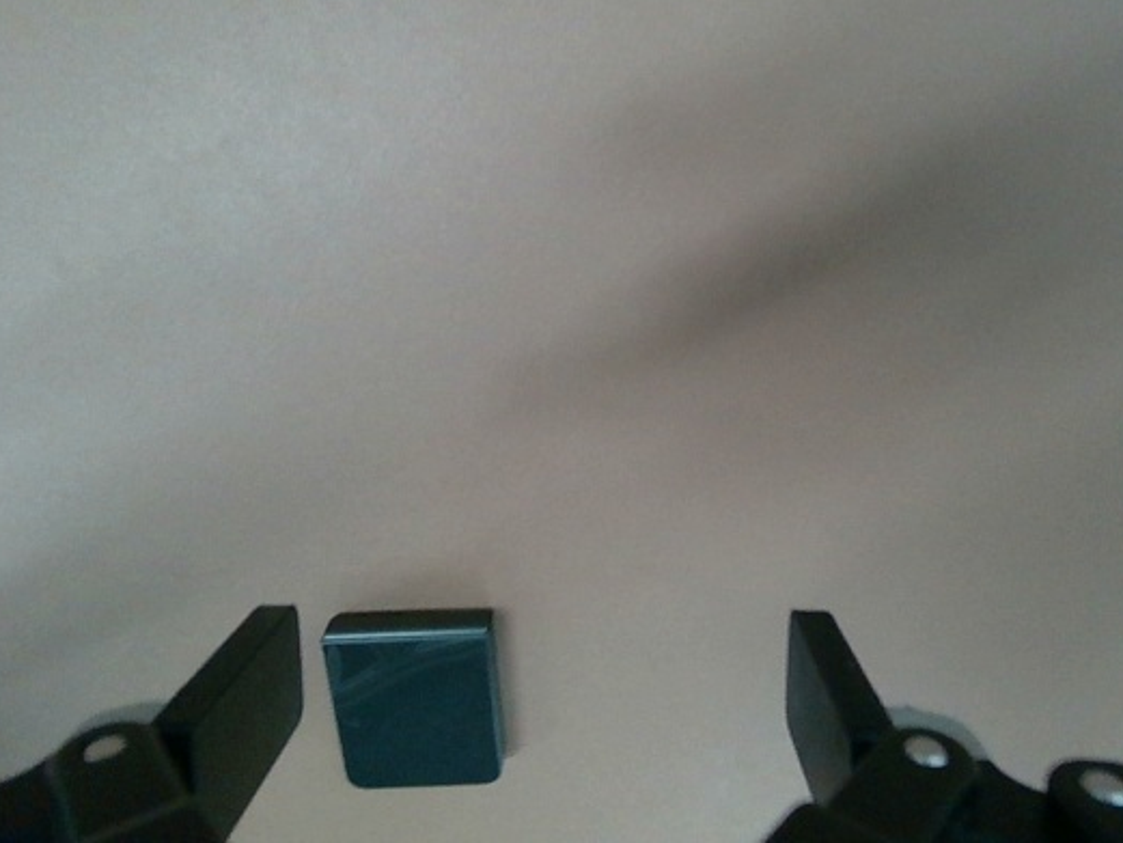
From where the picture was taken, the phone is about 0.359 metres away.
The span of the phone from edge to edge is 0.072 metres.
